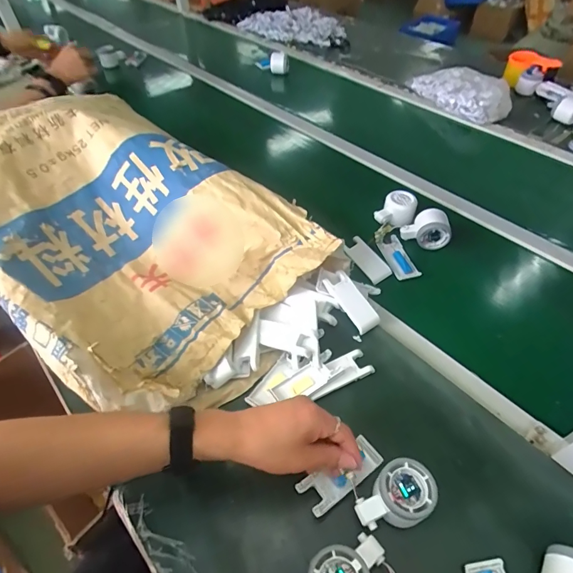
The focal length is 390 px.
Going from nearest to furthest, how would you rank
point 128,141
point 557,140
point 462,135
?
point 128,141 → point 557,140 → point 462,135

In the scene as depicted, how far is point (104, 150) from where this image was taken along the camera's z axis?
2.224 ft

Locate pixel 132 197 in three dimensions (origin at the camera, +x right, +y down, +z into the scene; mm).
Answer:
(-258, -148, 660)

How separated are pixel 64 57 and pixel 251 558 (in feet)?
4.01

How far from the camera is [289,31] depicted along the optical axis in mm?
1555

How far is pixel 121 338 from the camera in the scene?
0.55 metres

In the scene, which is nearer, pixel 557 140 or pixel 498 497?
pixel 498 497

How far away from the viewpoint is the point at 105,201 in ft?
2.23

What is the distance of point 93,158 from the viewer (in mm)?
679

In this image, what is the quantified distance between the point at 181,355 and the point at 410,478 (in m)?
0.33

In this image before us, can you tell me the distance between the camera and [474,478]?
1.523 feet

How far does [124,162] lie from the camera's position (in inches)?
25.46

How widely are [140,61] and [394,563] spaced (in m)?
1.84

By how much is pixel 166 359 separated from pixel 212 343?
67mm

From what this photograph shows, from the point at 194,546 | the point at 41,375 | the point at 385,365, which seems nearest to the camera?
the point at 194,546

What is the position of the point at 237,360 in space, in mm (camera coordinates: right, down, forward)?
(-69, 104, 556)

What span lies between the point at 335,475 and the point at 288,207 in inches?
14.92

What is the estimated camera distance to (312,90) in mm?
1509

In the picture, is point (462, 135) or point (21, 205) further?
point (462, 135)

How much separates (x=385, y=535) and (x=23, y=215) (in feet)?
2.17

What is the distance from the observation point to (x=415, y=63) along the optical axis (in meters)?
1.64

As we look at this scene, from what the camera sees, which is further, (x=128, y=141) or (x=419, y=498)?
(x=128, y=141)

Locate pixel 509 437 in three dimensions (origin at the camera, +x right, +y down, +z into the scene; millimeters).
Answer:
(275, 186, 486)
